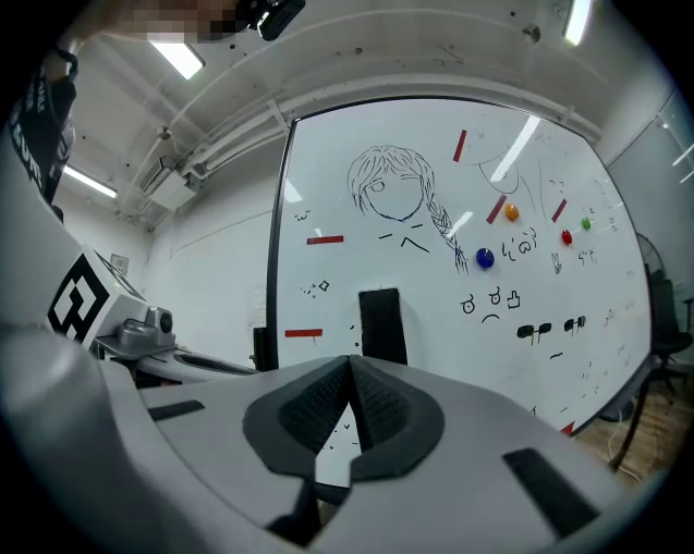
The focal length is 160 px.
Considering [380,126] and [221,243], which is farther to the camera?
[221,243]

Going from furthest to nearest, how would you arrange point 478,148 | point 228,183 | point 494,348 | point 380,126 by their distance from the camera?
point 228,183 → point 380,126 → point 478,148 → point 494,348

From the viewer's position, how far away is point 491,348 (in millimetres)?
176

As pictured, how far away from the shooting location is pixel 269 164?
1602 mm

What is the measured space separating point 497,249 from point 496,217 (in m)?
0.06

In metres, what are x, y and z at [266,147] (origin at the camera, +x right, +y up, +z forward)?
(-1.003, 1.598, 1.600)

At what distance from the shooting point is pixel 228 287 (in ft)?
4.46

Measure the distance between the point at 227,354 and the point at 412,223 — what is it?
5.664 feet

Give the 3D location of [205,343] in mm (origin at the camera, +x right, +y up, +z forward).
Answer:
(-1452, -683, 1320)

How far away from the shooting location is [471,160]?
0.763ft

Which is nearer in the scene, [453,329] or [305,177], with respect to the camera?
[453,329]

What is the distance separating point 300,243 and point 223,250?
1.74m

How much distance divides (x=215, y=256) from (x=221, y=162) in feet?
3.60

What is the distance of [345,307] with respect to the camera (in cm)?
23.6

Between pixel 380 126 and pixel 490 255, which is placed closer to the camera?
pixel 490 255

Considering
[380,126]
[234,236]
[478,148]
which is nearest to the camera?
[478,148]

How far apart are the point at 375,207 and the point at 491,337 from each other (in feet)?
0.88

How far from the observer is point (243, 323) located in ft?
4.01

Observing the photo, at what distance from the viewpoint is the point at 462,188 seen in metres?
0.23

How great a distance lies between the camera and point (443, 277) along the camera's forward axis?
0.21 meters

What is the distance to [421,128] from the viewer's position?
0.888 ft

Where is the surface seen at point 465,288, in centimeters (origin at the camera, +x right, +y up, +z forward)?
(16.7, -1.7, 20.2)

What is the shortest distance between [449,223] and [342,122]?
36.8cm
